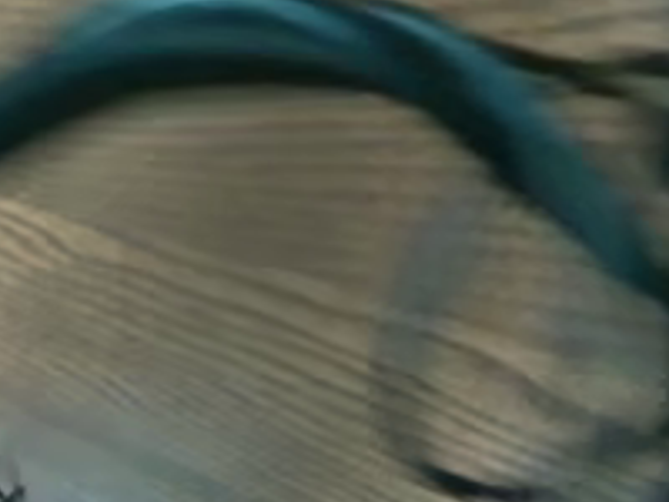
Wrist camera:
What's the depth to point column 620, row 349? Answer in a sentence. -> The camera sees point column 620, row 349 at a depth of 0.270 m.
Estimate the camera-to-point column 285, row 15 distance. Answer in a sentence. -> Point column 285, row 15 sits 0.331 m from the camera.
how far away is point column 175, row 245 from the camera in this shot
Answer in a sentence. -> The estimated depth of point column 175, row 245 from the camera is 0.371 m.
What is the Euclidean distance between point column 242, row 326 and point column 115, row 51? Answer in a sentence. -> Measured point to point, point column 242, row 326 and point column 115, row 51 are 0.111 m apart.
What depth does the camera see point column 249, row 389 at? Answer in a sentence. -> The camera sees point column 249, row 389 at a depth of 0.354 m.
